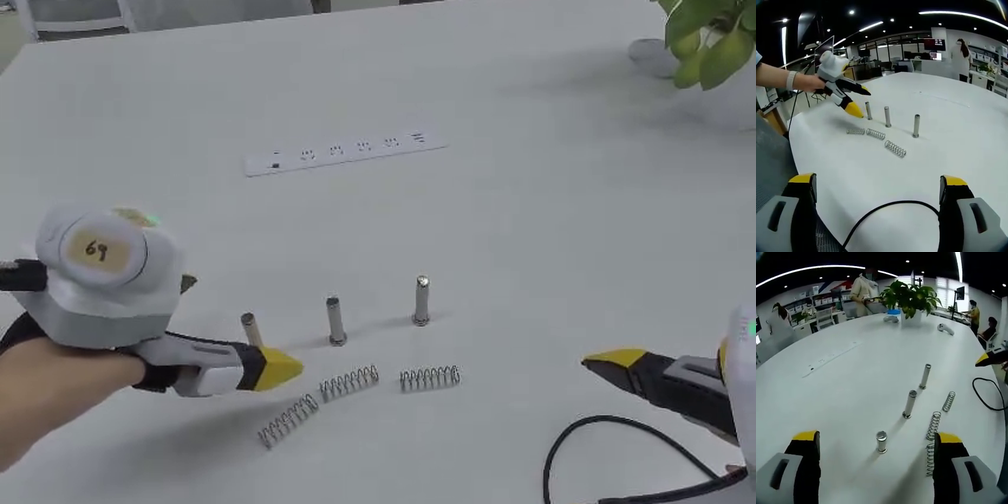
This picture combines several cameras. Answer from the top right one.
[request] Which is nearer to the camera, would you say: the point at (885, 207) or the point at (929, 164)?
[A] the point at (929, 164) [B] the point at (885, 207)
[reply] B
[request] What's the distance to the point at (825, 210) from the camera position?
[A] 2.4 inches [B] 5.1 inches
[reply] B
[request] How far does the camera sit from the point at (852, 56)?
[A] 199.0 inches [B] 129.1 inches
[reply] A
